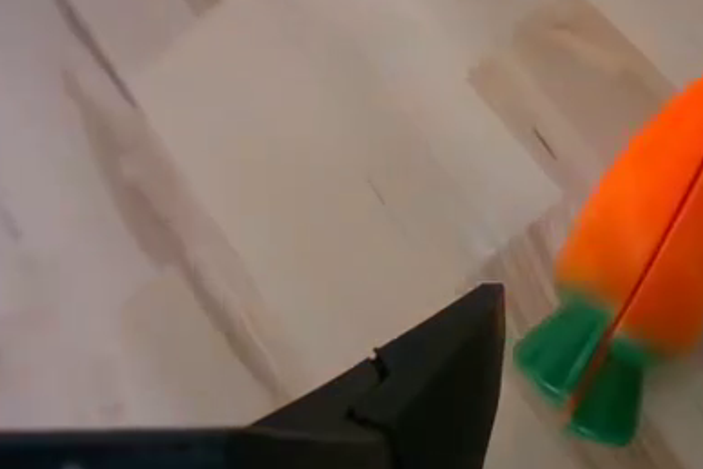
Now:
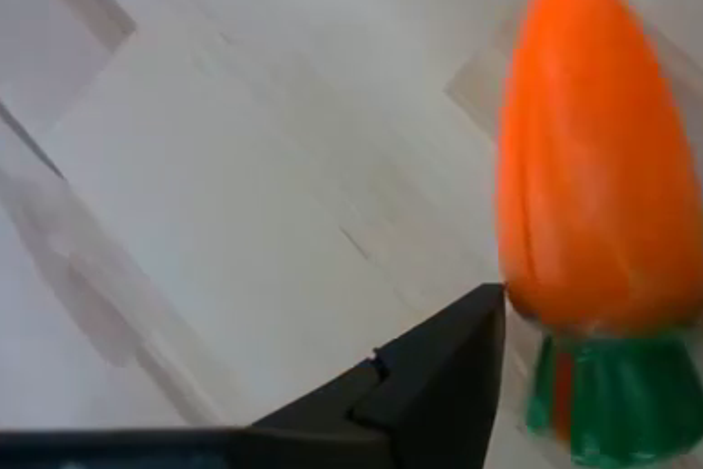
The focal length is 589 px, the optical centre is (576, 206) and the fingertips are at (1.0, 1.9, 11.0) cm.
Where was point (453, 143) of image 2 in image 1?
[466, 118]
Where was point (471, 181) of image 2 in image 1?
[484, 159]
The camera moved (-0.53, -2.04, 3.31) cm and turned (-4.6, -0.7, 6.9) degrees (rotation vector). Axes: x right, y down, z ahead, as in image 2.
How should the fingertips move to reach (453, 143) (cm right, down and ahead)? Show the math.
Match in image 1: (466, 118)
Lens distortion: small
Without the rotation = (466, 118) rotated by (4.6, 0.7, -6.9) degrees = (459, 83)
Disparity in y = 83 - 143 = -60 px
Pixels from centre = 83 - 206 = -123 px
Depth = (focal length * move down - pixels from centre * move ahead) / disparity = (589 * (-2.04) - (-123) * 3.31) / (-60) = (-1201.56 - (-407.13)) / (-60) = -794.43 / (-60) = 13.2 cm
Right of the camera = (x - centre x) * depth / focal length = (453 - 576) * 13.2 / 589 = -2.8 cm
Down from the camera = (y - centre y) * depth / focal length = (143 - 206) * 13.2 / 589 = -1.4 cm
From the fingertips = (right, down, depth) - fingertips = (-2.8, -1.4, 13.2) - (1.0, 1.9, 11.0) = (-3.8, -3.3, 2.2) cm
Is that point where the fingertips would close? no
